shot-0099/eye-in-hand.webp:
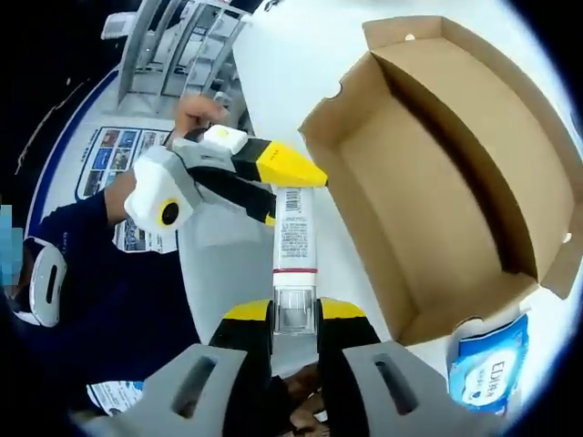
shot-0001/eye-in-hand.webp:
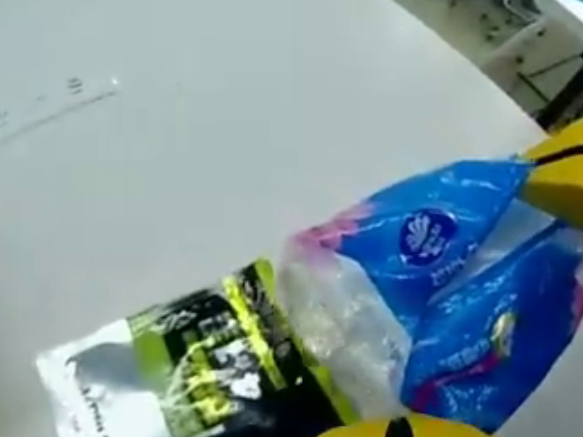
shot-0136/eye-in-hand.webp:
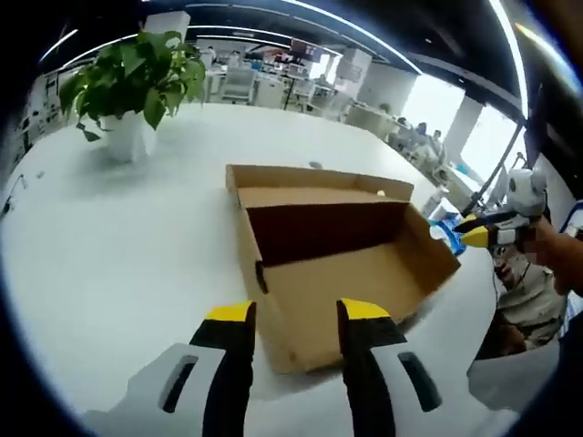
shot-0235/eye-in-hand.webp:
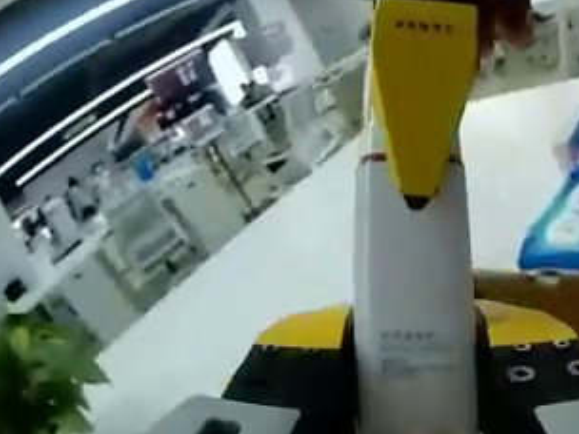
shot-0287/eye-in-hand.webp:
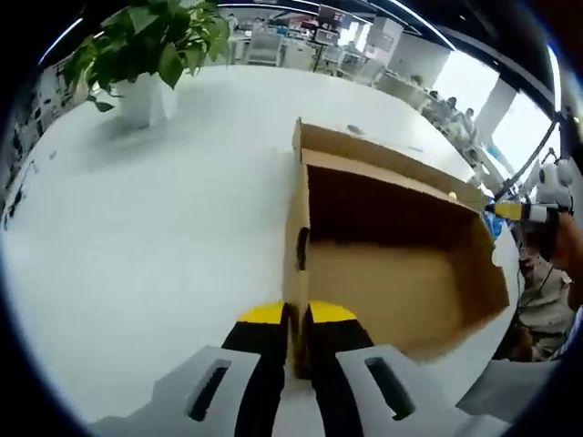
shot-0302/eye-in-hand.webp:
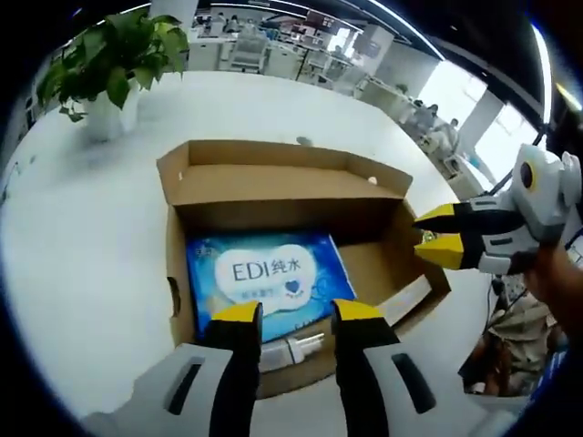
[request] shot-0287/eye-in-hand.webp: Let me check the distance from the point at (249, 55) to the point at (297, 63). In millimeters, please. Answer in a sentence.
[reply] The point at (297, 63) lies at a distance from the point at (249, 55) of about 720 mm.
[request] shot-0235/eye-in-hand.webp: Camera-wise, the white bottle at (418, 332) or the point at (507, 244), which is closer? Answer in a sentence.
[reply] Measured from the camera, the closer of the white bottle at (418, 332) and the point at (507, 244) is the white bottle at (418, 332).
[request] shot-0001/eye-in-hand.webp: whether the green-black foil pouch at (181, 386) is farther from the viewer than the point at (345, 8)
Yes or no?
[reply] no
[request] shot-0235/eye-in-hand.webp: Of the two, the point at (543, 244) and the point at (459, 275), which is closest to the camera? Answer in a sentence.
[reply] Weighing the point at (543, 244) against the point at (459, 275) for camera distance, the nearer is the point at (459, 275).
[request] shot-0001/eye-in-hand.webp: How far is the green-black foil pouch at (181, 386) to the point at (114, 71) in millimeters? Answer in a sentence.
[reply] The vector from the green-black foil pouch at (181, 386) to the point at (114, 71) has a length of 289 mm.
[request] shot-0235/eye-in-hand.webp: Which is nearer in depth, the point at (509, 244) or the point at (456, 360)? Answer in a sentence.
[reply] Between the point at (509, 244) and the point at (456, 360), the one closer to the camera is the point at (456, 360).
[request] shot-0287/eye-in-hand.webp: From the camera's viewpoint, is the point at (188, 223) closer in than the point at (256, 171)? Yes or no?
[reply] yes
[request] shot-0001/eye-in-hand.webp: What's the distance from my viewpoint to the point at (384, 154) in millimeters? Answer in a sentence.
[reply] The estimated depth of the point at (384, 154) from the camera is 314 mm.
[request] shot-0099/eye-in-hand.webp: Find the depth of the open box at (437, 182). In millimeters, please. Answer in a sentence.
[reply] The open box at (437, 182) is at a depth of 183 mm.
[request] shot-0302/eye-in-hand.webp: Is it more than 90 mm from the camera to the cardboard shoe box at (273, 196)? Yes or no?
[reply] yes
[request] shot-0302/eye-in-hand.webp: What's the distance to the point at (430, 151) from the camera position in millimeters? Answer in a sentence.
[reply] The range from the camera to the point at (430, 151) is 2854 mm.
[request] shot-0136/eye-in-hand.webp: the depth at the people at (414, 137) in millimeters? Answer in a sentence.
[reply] The distance between the lens and the people at (414, 137) is 3539 mm.
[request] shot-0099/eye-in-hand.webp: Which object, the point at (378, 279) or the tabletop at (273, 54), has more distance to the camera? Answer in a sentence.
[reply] In terms of distance to the camera, between the point at (378, 279) and the tabletop at (273, 54) the larger belongs to the tabletop at (273, 54).
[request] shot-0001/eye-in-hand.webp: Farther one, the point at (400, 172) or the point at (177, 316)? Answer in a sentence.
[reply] For the point at (400, 172) versus the point at (177, 316), the deeper object is the point at (400, 172).
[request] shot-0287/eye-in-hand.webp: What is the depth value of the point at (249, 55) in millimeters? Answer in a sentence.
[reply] The camera's distance to the point at (249, 55) comes out to 1986 mm.
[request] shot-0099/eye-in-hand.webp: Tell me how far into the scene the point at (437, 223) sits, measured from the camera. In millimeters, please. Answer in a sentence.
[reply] The point at (437, 223) is at a depth of 183 mm.
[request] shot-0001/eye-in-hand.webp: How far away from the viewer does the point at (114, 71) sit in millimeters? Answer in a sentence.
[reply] From where the picture was taken, the point at (114, 71) is about 321 mm away.
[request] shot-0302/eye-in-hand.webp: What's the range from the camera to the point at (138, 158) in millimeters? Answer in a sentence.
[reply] Along the camera's viewing axis, the point at (138, 158) is 248 mm out.
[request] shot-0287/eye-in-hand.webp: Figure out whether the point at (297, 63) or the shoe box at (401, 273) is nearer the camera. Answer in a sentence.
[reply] For the shoe box at (401, 273) versus the point at (297, 63), closer to the camera is the shoe box at (401, 273).
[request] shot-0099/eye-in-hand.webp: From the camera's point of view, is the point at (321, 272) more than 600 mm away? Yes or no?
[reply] no
